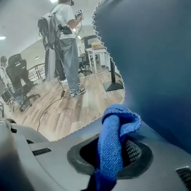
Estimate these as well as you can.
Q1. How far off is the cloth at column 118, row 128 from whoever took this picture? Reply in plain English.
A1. Looking through the camera, the cloth at column 118, row 128 is about 7.0 centimeters away.

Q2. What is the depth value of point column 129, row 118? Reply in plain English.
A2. Looking through the camera, point column 129, row 118 is about 8.0 centimeters away.

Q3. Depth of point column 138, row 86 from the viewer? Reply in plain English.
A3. From where the picture was taken, point column 138, row 86 is about 10.6 centimeters away.

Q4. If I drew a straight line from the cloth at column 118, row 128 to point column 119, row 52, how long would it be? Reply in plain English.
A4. In the real scene, the cloth at column 118, row 128 and point column 119, row 52 are separated by 12.5 centimeters, point to point.

